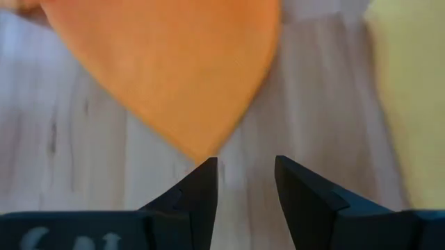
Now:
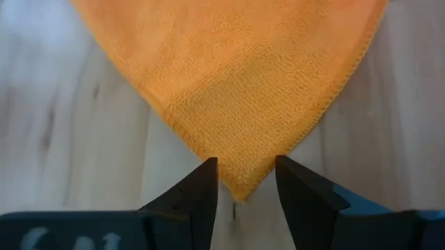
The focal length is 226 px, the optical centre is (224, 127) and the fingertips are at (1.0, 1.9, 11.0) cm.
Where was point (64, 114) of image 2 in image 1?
[63, 126]
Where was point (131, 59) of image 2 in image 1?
[111, 79]
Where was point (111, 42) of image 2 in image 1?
[94, 66]
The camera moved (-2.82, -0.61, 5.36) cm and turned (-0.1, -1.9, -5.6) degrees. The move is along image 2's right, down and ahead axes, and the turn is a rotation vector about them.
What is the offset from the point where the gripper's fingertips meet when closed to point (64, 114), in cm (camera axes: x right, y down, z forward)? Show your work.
Match in image 1: (63, 126)
Lens distortion: small
Without the rotation = (63, 126) rotated by (0.1, 1.9, 5.6) degrees = (75, 111)
Parallax in x = 75 - 64 = 11 px
Pixels from centre = 75 - 224 = -149 px
Depth = (focal length × move right - pixels from centre × move ahead) / parallax = (226 × (-2.82) - (-149) × 5.36) / 11 = (-637.32 - (-798.64)) / 11 = 161.32 / 11 = 14.7 cm
Right of the camera ≈ -10.6 cm
Down from the camera ≈ -0.8 cm
Offset = (right, down, depth) - fingertips = (-10.6, -0.8, 14.7) - (1.0, 1.9, 11.0) = (-11.6, -2.7, 3.7) cm
Between the fingers? no
